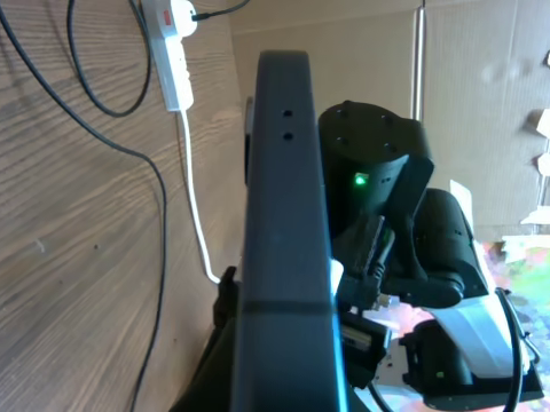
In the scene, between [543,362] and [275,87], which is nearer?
[275,87]

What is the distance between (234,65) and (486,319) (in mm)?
791

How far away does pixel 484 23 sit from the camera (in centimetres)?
82.6

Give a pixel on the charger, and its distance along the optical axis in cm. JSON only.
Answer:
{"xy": [172, 65], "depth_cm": 52.8}

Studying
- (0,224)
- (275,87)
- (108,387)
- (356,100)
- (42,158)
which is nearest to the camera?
(275,87)

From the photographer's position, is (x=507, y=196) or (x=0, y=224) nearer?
(x=0, y=224)

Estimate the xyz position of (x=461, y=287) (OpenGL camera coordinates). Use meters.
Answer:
(0.131, -0.058, -0.265)

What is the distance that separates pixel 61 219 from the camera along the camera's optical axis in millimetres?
338

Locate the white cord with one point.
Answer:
[191, 196]

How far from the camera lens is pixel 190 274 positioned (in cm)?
61.3

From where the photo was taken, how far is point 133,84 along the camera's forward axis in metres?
0.470

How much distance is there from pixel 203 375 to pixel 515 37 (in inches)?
39.99

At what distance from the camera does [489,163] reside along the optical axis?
0.941 metres

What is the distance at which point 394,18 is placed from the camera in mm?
847

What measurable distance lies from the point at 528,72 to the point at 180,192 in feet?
2.676

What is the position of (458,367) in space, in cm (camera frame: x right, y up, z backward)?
(20.4, -18.0, -41.7)

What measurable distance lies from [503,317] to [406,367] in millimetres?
146

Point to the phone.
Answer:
(288, 229)

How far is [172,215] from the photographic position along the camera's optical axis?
1.842 ft

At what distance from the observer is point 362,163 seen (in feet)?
0.681
